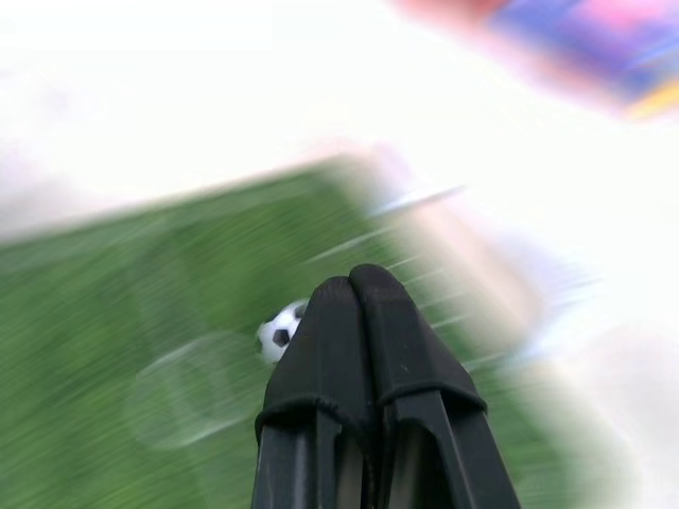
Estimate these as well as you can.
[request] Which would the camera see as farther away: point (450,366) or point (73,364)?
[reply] Point (73,364).
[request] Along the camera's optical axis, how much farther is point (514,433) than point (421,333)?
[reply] 3.9 inches.
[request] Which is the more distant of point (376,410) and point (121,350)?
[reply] Point (121,350).
